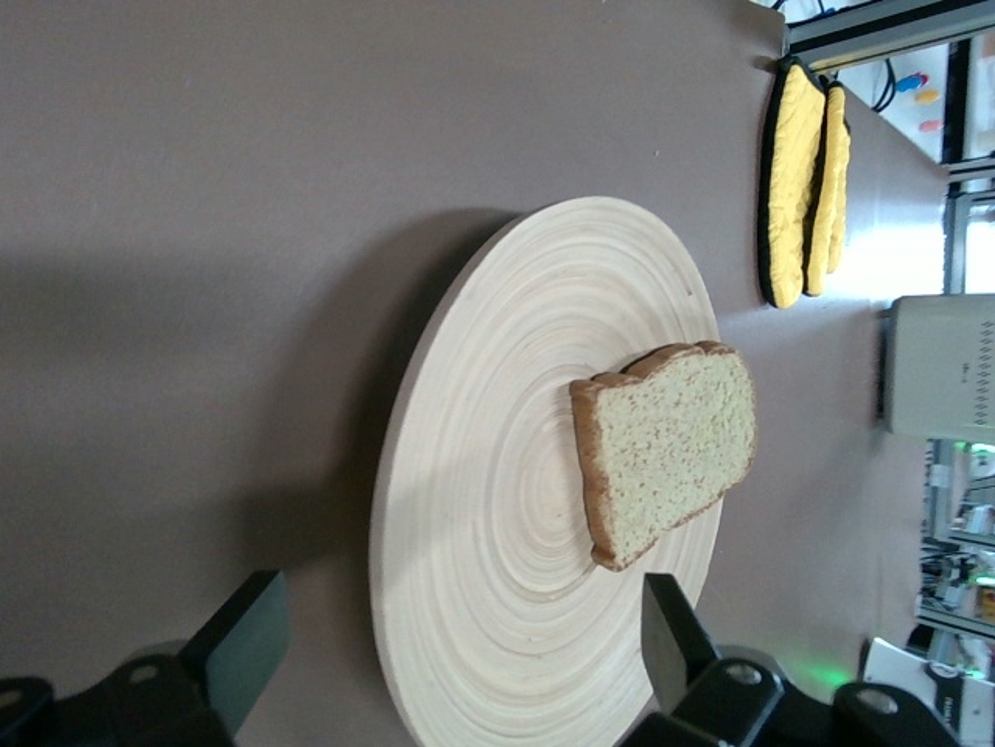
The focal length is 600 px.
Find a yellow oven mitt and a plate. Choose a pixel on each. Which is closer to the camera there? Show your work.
Yellow oven mitt: pixel (793, 131), depth ≈ 57.6 cm
Plate: pixel (509, 637), depth ≈ 30.7 cm
Depths: 30.7 < 57.6
Answer: plate
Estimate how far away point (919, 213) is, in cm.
126.7
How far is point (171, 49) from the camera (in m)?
0.189
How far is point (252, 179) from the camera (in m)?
0.210
